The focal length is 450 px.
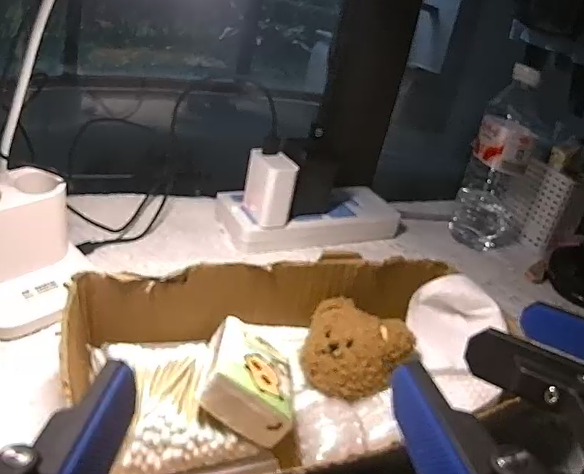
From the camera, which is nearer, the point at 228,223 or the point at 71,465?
the point at 71,465

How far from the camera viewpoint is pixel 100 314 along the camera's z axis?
0.224m

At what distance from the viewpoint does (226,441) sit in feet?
0.629

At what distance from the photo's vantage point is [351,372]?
230mm

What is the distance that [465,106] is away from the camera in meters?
2.079

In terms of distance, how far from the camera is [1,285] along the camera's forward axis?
25.7 cm

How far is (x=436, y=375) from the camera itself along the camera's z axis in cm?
23.3

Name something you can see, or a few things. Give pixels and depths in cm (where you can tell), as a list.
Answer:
- lit desk lamp (6,251): 25.3 cm
- brown plush bear (354,350): 23.4 cm
- tissue pack (245,383): 19.4 cm
- water bottle (500,166)
- white cloth (456,324): 27.7 cm
- power strip (307,224): 40.9 cm

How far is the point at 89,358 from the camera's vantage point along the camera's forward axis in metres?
0.207

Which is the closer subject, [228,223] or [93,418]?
[93,418]

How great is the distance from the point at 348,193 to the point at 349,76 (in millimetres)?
151

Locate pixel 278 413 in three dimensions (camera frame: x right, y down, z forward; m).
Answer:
(-0.006, 0.082, 0.194)

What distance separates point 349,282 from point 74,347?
0.174 m

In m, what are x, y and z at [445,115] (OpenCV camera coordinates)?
(0.812, -0.641, 2.180)

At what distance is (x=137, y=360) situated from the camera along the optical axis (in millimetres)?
206

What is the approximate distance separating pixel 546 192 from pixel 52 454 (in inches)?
23.03

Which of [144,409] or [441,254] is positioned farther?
[441,254]

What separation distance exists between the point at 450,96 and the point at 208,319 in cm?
221.5
